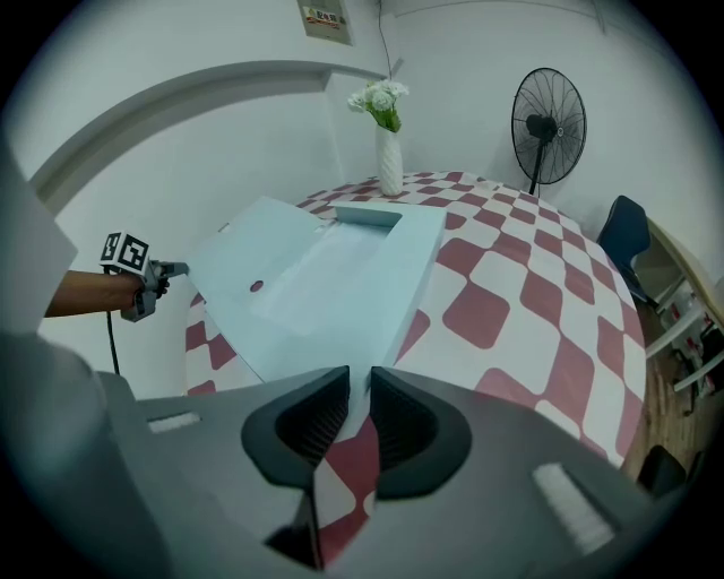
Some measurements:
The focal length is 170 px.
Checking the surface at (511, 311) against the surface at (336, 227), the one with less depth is the surface at (511, 311).
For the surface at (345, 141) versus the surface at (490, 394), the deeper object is the surface at (345, 141).
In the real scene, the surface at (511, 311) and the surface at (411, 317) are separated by 134 millimeters, point to point.
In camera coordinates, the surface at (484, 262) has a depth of 232 millimeters.
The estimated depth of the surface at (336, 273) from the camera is 268 millimeters.
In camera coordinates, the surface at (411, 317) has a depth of 174 millimeters.
